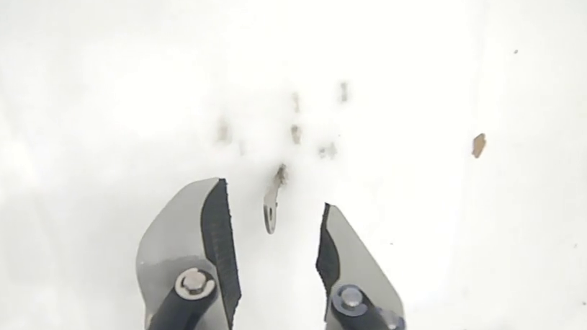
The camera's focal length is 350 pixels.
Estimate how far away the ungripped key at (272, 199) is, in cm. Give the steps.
Actual span ≈ 3.1 cm
Edge pixels: (266, 230), (279, 165)
Apparent span = √((279 - 266)² + (230 - 165)²) = 66 px
Depth = focal length × actual span / apparent span = 350 × 3.1 / 66 = 16.4 cm
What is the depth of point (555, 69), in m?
0.199
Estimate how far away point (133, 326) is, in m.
0.156
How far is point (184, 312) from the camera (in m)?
0.083
